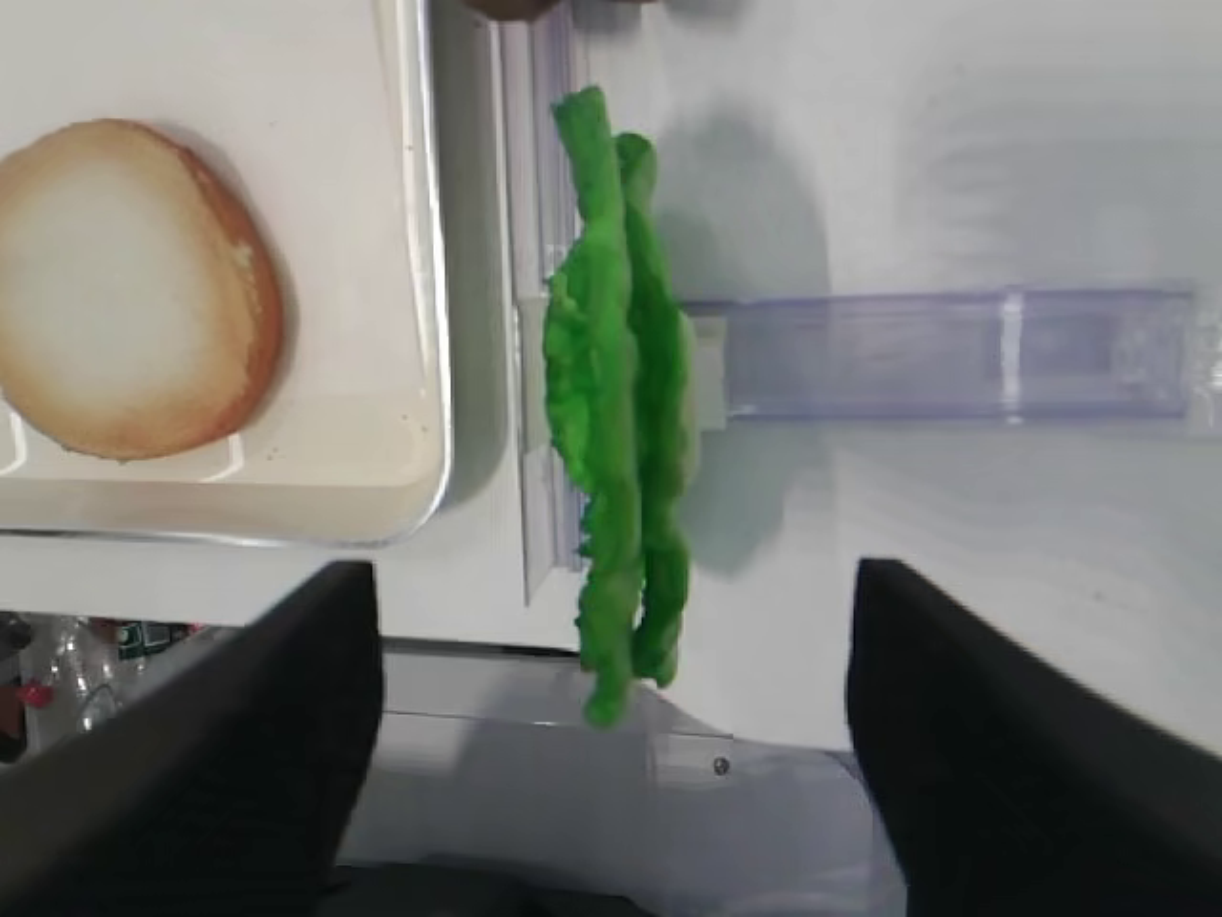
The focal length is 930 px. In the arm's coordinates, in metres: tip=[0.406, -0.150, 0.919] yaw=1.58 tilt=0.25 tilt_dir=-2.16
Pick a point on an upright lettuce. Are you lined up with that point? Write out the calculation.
Upright lettuce: pixel (623, 392)
Where the gripper would land: (644, 557)
Error right in the image ≈ -0.004 m
Error up in the image ≈ 0.026 m
Image right, in the arm's axes = (cos(yaw), sin(yaw)) = (cos(1.58), sin(1.58)) = (-0.009, 1.000)
Image up, in the arm's axes = (-sin(yaw), cos(yaw)) = (-1.000, -0.009)
Move = error right × image right + error up × image up = -0.004 × (-0.009, 1.000) + 0.026 × (-1.000, -0.009) = (-0.026, -0.004) m
Goal = tip + move = (0.406, -0.150) + (-0.026, -0.004) = (0.380, -0.154) m
Distance to move = √((-0.026)² + (-0.004)²) = 0.026 m
Lined up (within 0.02 m)? 0.026 ≥ 0.02, so no
